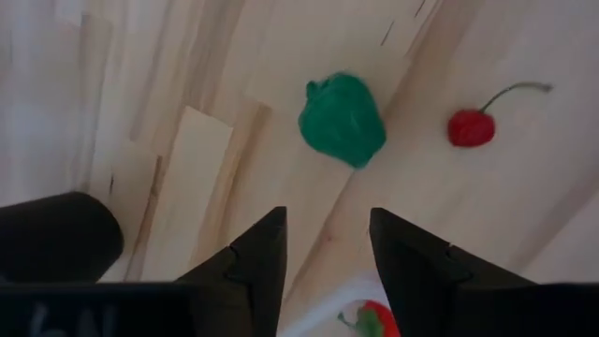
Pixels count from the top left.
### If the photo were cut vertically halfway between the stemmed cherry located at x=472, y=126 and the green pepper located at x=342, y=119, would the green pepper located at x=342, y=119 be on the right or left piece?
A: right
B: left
B

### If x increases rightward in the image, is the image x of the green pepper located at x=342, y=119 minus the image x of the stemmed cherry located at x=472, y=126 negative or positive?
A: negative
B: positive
A

